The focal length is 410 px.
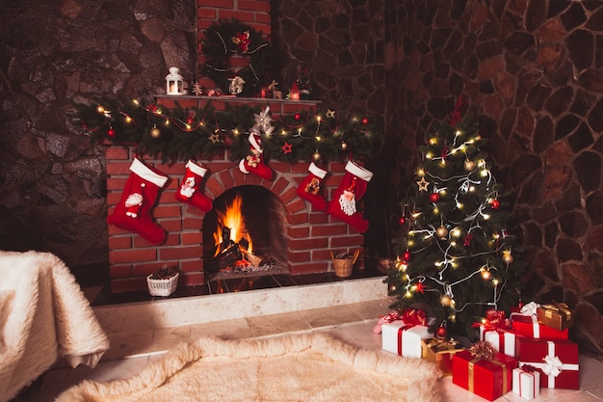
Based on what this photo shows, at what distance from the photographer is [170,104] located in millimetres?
3066

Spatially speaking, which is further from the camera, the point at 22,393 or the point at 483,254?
the point at 483,254

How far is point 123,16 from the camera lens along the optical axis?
3.65 meters

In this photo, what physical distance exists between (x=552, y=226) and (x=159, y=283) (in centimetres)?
257

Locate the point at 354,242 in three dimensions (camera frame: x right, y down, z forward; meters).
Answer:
(0.45, 0.35, 3.42)

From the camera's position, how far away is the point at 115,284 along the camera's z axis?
286cm

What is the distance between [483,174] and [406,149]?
1.76 metres

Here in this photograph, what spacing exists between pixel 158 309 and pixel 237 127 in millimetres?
1354

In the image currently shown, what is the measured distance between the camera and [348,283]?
312 centimetres

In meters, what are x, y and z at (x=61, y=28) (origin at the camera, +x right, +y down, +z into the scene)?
(-2.06, -1.48, 3.49)

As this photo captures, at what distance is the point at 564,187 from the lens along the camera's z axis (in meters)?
2.43

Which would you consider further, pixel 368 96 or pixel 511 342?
pixel 368 96

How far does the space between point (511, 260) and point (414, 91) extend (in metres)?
2.10

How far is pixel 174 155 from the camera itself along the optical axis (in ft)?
9.55

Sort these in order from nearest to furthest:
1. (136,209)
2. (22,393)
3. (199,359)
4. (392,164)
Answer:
(22,393), (199,359), (136,209), (392,164)

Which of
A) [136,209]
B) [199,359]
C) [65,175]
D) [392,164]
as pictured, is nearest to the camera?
[199,359]

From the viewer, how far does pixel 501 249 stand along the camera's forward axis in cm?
242

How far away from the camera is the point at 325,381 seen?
2.08m

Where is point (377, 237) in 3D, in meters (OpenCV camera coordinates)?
(0.82, 0.40, 4.43)

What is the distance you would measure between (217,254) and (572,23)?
297 centimetres

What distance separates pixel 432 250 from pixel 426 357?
2.02 feet

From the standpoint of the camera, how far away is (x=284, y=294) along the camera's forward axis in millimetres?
2979

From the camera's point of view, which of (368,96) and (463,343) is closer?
(463,343)
